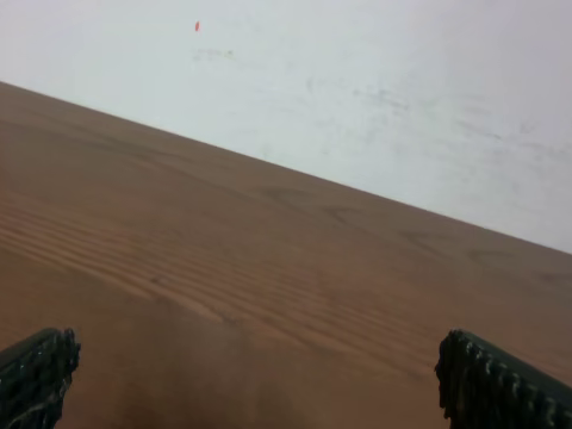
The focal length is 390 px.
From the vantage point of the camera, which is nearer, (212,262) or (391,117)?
(212,262)

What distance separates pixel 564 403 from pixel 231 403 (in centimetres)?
23.5

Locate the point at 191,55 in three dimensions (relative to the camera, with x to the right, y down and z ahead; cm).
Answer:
(-13.9, -23.2, 55.6)

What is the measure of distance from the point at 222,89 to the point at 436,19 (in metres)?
0.302

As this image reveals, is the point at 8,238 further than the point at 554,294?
No

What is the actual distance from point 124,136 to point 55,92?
166mm

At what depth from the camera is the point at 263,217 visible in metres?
0.476

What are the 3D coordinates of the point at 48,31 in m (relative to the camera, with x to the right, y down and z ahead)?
(-0.361, -0.278, 0.558)

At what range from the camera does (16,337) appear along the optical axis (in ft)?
0.825

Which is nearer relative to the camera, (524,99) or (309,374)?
(309,374)

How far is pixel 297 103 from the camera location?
0.570 metres

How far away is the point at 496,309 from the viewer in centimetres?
45.3

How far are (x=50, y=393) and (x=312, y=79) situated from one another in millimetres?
530

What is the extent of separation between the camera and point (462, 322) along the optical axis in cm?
41.3

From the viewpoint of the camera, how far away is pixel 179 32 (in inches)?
21.38

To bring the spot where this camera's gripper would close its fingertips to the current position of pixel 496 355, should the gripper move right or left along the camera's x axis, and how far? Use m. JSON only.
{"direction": "right", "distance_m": 0.050}

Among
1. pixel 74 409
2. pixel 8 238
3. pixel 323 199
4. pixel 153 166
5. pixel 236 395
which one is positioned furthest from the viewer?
pixel 323 199

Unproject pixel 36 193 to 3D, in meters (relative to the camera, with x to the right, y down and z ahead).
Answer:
(-0.263, -0.022, 0.388)

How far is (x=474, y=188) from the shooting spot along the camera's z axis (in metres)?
0.600

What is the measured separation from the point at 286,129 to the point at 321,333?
342 millimetres

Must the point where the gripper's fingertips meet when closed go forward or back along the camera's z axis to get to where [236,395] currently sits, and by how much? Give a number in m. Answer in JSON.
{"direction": "forward", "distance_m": 0.173}

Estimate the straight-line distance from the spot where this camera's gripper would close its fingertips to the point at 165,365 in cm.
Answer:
20.6

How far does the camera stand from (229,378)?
0.277m

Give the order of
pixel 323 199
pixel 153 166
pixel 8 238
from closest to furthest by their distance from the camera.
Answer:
pixel 8 238, pixel 153 166, pixel 323 199

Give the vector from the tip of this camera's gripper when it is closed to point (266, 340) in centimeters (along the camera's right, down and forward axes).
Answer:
(-0.9, 6.9, 22.2)

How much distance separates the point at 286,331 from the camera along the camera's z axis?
1.087 feet

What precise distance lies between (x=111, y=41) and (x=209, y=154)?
22.2cm
